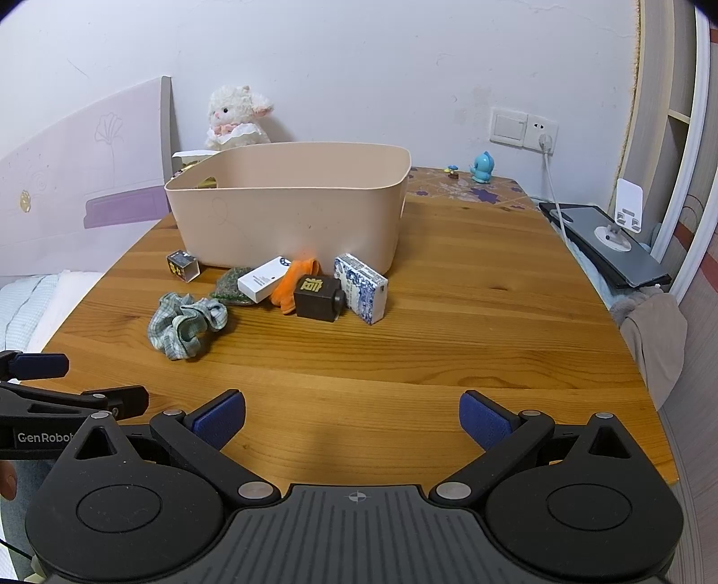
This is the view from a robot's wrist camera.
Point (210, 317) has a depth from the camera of 29.7 cm.
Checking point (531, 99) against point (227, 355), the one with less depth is point (227, 355).
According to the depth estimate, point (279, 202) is 30.5 cm from the camera.
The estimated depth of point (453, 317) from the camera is 33.2 cm.
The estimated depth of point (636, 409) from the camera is 23.3 cm.
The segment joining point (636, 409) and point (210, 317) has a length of 42.4 cm.
